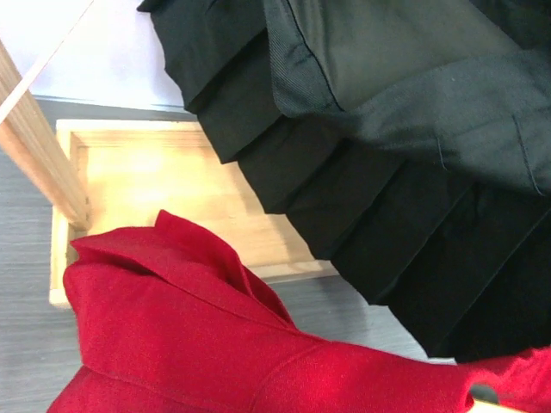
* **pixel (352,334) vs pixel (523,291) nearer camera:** pixel (523,291)
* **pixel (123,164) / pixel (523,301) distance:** 45 cm
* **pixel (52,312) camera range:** 45 cm
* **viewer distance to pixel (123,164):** 48 cm
